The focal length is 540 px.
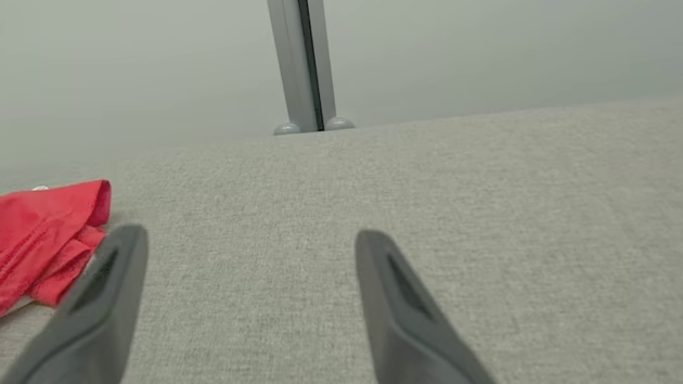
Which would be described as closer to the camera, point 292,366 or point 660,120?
point 292,366

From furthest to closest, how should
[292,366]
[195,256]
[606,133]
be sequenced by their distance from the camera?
1. [606,133]
2. [195,256]
3. [292,366]

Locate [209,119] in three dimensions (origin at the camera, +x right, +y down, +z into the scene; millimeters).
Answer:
(-182, -101, 718)

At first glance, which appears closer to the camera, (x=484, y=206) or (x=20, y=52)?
(x=484, y=206)

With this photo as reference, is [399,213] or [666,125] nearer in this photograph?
[399,213]

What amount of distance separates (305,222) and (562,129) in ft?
0.628

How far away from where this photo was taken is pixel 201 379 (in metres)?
0.208

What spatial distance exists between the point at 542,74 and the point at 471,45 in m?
0.093

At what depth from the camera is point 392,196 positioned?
0.312 meters

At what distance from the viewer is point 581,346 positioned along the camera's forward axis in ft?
0.695

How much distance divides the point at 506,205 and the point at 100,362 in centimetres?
25.2

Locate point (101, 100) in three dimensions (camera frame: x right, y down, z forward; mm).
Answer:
(-336, -131, 706)

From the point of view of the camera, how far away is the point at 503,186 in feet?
1.024

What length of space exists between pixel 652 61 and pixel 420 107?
25.9cm

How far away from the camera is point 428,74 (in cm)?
67.6

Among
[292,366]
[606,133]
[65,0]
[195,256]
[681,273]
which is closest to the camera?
[292,366]

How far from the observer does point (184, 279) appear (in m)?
0.261

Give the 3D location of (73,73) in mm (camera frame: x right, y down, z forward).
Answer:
(-367, -166, 686)

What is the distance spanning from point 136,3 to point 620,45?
57.1 centimetres

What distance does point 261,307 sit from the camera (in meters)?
0.240

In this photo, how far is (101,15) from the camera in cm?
64.4

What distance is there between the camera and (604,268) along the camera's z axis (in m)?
0.248

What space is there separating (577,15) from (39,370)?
67.9 centimetres
